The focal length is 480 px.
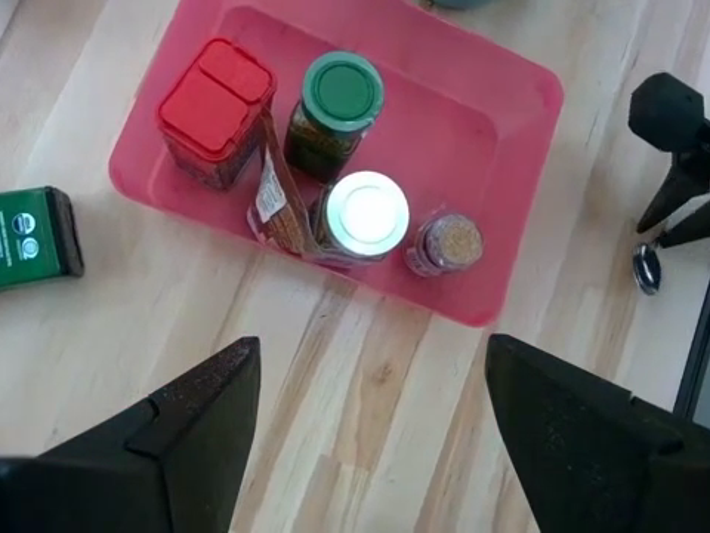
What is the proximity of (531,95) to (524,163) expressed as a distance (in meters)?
0.049

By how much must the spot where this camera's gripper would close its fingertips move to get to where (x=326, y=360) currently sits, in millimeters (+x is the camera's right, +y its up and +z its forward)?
(-26, -48, 239)

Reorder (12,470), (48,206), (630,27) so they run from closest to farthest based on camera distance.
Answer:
(12,470) → (48,206) → (630,27)

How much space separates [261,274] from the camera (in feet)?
1.122

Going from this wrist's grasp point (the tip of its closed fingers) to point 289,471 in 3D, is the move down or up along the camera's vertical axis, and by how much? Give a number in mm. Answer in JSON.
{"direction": "down", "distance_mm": 126}

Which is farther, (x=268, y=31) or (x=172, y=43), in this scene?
(x=268, y=31)

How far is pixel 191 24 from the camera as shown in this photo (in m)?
0.317

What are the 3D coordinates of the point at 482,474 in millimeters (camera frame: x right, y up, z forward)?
(98, -161, 372)

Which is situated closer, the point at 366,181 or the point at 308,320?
the point at 366,181

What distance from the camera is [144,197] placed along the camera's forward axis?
0.321 metres

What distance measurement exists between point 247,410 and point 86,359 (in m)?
0.274

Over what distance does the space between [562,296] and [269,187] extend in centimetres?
26.2

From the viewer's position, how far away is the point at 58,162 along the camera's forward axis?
31.6 centimetres

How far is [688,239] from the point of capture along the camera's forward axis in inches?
15.73

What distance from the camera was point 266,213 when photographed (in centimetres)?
28.2

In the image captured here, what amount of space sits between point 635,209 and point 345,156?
277 mm

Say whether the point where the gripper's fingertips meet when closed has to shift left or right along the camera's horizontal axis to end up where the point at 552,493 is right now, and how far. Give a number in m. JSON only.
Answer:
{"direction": "right", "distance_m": 0.029}

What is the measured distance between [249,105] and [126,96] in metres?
0.120

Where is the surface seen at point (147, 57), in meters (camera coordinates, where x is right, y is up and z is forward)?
(-0.149, 0.150, 0.335)

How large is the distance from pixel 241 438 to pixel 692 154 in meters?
0.392

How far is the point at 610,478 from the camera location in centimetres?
6.8

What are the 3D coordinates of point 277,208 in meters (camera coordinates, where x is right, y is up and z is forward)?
(-0.043, 0.032, 0.261)

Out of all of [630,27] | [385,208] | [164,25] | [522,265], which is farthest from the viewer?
[630,27]

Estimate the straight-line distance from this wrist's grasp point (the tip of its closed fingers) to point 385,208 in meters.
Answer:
0.153

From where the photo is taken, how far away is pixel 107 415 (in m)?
0.312

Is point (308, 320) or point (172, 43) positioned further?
point (308, 320)

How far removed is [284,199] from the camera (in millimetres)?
245
